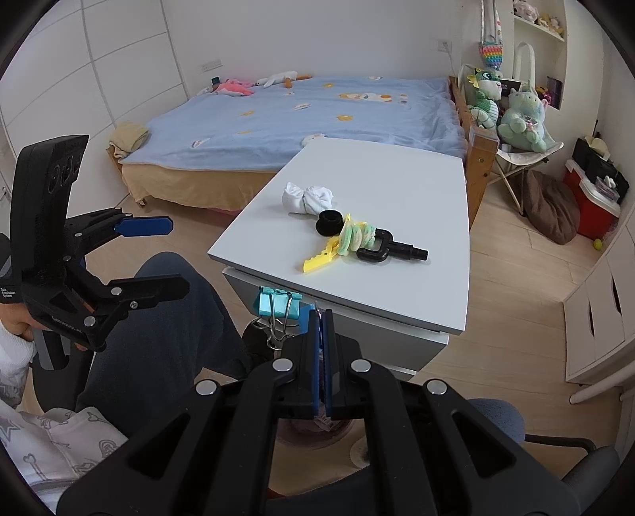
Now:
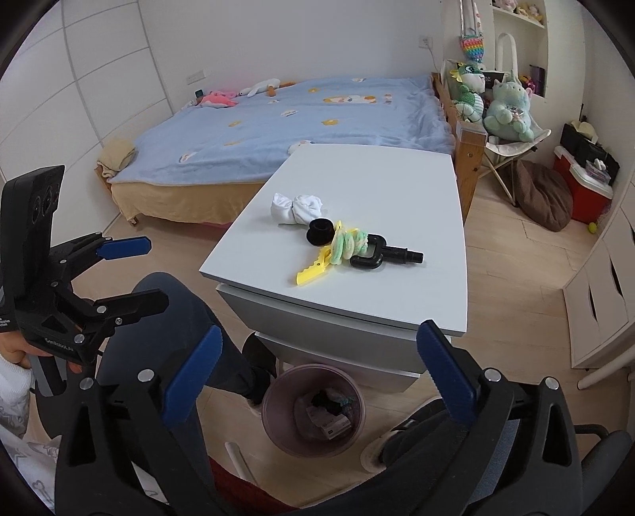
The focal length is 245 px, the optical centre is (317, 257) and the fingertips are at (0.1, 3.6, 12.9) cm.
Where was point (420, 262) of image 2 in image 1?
[424, 259]
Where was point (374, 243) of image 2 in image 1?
[381, 237]
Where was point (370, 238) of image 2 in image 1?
[377, 232]
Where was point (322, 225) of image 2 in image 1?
[331, 216]
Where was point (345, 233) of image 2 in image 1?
[354, 225]
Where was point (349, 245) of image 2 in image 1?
[357, 237]
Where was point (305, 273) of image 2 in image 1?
[312, 261]
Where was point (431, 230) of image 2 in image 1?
[437, 229]
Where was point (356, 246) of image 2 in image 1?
[363, 239]
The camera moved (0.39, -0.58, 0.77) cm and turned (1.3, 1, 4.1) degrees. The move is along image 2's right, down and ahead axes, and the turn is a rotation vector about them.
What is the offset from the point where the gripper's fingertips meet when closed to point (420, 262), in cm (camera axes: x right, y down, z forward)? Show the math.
Match in image 1: (424, 259)
Lens distortion: small
Corrected for the turn = (424, 259) rotated by (-1.3, -1, -4.1) degrees = (419, 257)
Parallax in y = 257 - 262 = -5 px, too small to triangulate
Depth by eye ≈ 26.2 cm
Right of the camera ≈ 11.7 cm
Down from the camera ≈ 0.6 cm
Offset = (right, down, depth) - fingertips = (11.7, 0.6, 26.2) - (0.1, 3.6, 12.9) = (11.6, -3.0, 13.3) cm
Would the fingertips close on that exact spot? no
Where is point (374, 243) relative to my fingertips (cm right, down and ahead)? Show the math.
Match in image 1: (381, 237)
Lens distortion: small
Corrected for the turn = (381, 237) rotated by (-1.3, -1, -4.1) degrees = (375, 238)
Parallax in y = 238 - 243 = -5 px, too small to triangulate
Depth by eye ≈ 29.2 cm
Right of the camera ≈ 7.0 cm
Down from the camera ≈ -1.7 cm
Offset = (right, down, depth) - fingertips = (7.0, -1.7, 29.2) - (0.1, 3.6, 12.9) = (6.9, -5.3, 16.3) cm
Would the fingertips close on that exact spot? no
